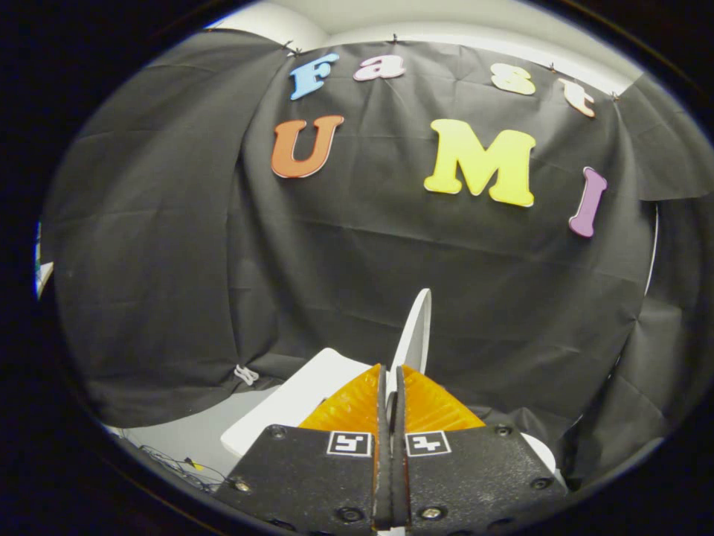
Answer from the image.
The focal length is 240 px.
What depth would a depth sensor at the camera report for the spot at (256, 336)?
1165mm
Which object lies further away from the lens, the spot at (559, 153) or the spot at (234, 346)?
the spot at (234, 346)
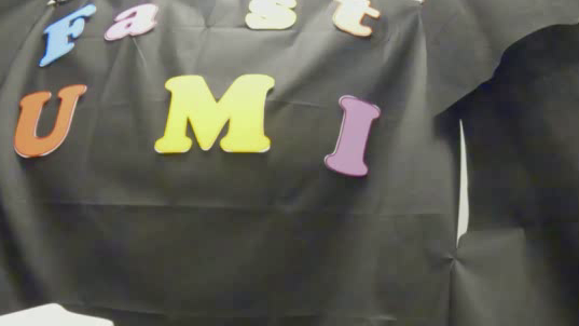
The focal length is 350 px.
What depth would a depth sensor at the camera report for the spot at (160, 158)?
1130mm
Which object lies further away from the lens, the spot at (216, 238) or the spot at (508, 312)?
the spot at (216, 238)
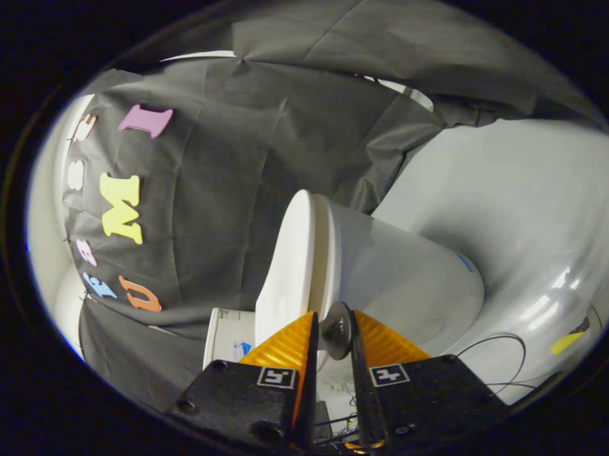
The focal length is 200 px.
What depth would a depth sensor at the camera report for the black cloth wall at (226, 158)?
773mm
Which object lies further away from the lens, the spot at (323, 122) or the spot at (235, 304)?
the spot at (235, 304)
